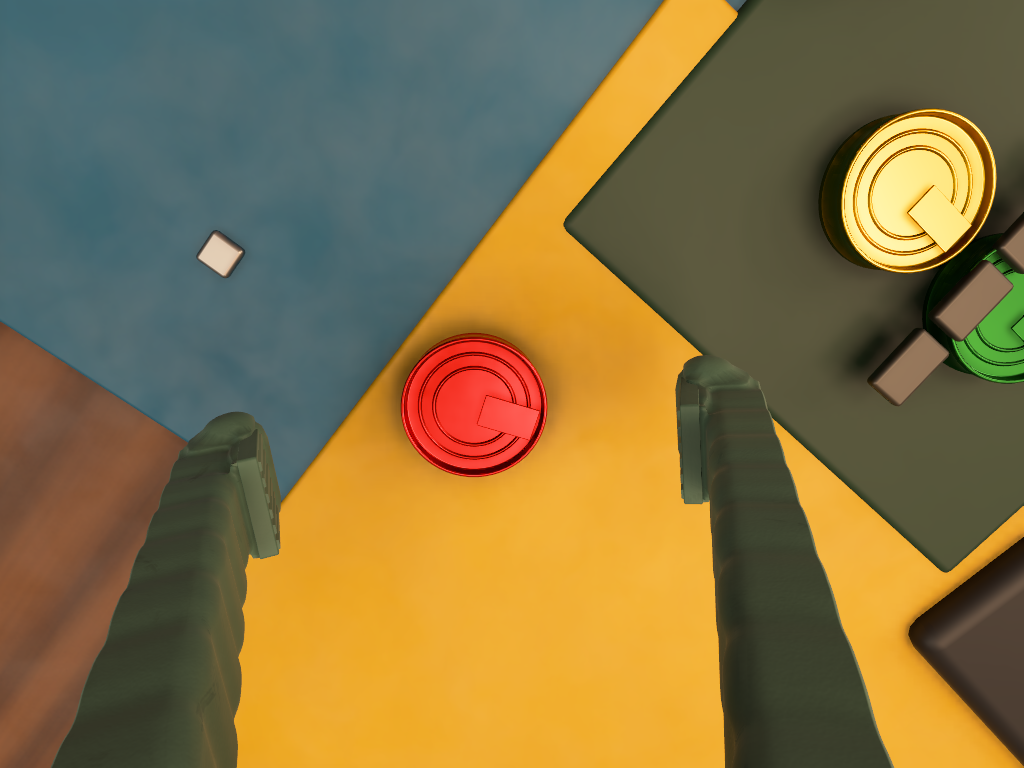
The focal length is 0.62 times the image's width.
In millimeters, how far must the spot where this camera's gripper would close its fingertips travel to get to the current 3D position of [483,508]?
76

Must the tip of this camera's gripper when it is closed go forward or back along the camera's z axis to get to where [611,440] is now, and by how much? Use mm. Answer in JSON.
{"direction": "forward", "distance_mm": 60}

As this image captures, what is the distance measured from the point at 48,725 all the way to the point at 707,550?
34.1cm

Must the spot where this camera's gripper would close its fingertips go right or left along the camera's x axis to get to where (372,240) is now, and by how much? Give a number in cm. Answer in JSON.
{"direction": "left", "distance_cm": 4.5}

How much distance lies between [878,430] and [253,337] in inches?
11.06

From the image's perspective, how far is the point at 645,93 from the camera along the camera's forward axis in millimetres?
255

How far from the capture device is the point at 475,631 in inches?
12.42

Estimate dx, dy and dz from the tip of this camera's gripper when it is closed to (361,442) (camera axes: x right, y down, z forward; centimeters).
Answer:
(-5.4, 0.7, 5.5)

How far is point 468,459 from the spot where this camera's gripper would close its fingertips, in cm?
5.1

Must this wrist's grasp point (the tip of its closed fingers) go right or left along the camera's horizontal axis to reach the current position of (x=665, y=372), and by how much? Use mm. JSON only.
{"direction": "right", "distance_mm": 80}

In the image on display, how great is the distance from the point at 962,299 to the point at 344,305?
252 millimetres

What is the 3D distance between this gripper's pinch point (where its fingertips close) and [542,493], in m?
0.08

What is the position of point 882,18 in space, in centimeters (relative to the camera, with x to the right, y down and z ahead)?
(14.3, -14.1, 25.0)

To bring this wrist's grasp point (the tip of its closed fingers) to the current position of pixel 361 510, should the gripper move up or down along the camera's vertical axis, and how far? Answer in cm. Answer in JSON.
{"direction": "down", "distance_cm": 3.9}

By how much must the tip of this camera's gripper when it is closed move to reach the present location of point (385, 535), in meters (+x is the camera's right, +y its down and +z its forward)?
(-0.046, 0.051, 0.067)

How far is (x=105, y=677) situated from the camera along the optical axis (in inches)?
4.00

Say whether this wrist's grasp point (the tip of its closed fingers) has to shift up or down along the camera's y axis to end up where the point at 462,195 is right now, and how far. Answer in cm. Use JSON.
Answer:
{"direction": "up", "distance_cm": 9.6}

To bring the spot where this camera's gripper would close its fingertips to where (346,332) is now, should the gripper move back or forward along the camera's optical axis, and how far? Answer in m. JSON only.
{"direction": "forward", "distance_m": 0.044}

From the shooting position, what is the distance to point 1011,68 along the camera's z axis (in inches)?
10.13

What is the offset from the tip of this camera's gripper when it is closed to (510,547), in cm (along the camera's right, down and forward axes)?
(1.2, 5.8, 7.2)
